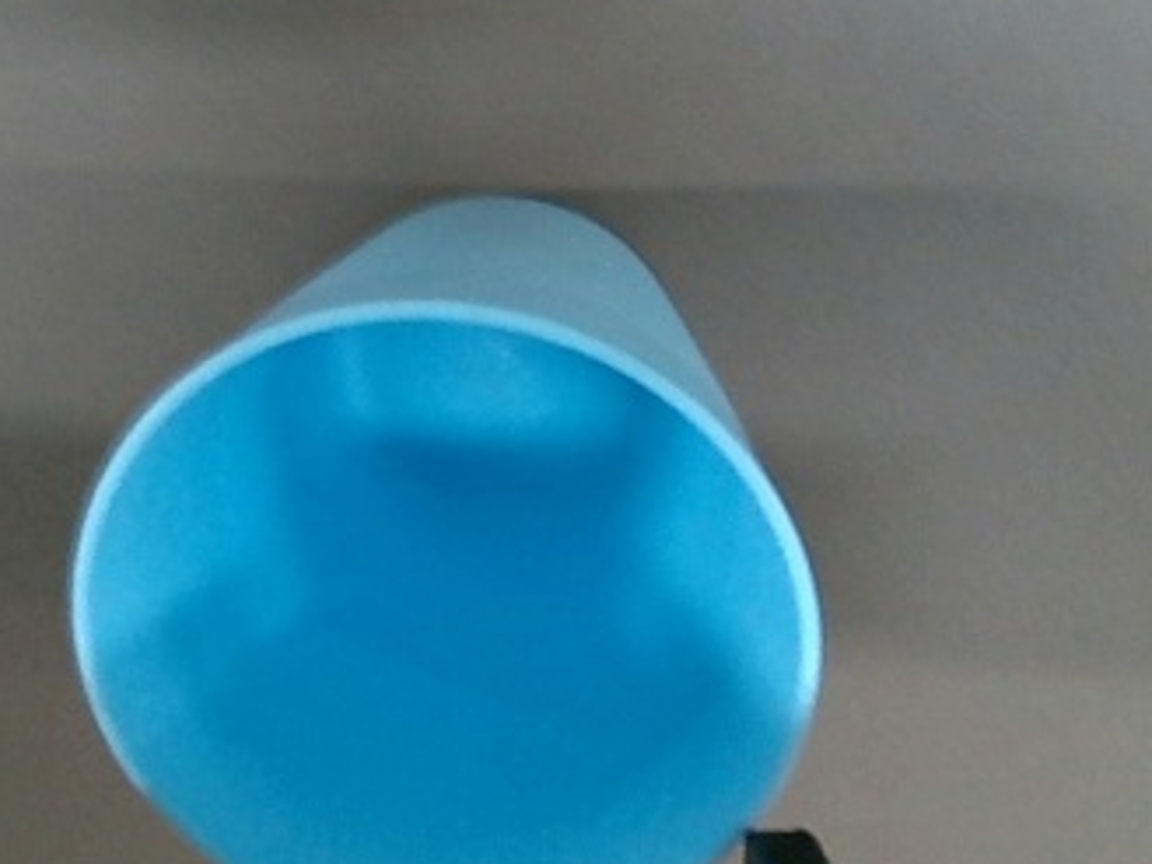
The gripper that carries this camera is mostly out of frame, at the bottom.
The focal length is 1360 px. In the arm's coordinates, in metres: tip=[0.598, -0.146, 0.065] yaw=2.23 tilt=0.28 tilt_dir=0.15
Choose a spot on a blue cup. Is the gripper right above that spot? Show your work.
Blue cup: pixel (449, 613)
Going straight down, the gripper lands at: (350, 851)
Error right in the image ~ 0.007 m
Error up in the image ~ 0.009 m
Image right, in the arm's axes = (cos(yaw), sin(yaw)) = (cos(2.23), sin(2.23)) = (-0.612, 0.790)
Image up, in the arm's axes = (-sin(yaw), cos(yaw)) = (-0.790, -0.612)
Move = error right * image right + error up * image up = 0.007 * (-0.612, 0.790) + 0.009 * (-0.790, -0.612) = (-0.011, 0.000) m
New position = tip + move = (0.598, -0.146) + (-0.011, 0.000) = (0.587, -0.146) m
Length of the move = sqrt((-0.011)**2 + 0.000**2) = 0.011 m
Lined up (within 0.02 m)? 0.011 < 0.02, so yes
